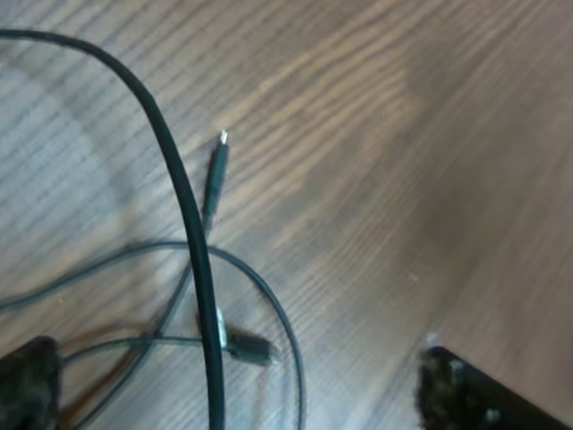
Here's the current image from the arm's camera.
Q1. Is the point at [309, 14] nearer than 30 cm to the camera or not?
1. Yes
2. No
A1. 1

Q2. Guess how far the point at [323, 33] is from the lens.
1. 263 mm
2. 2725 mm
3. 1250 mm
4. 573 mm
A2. 1

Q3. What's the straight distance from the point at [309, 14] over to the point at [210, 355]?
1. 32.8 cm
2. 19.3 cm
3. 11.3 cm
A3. 2

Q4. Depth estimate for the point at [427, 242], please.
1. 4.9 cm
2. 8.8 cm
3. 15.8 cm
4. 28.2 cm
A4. 4

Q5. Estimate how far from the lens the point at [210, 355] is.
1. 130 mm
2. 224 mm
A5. 2

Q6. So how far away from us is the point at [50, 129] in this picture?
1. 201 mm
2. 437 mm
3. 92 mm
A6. 1

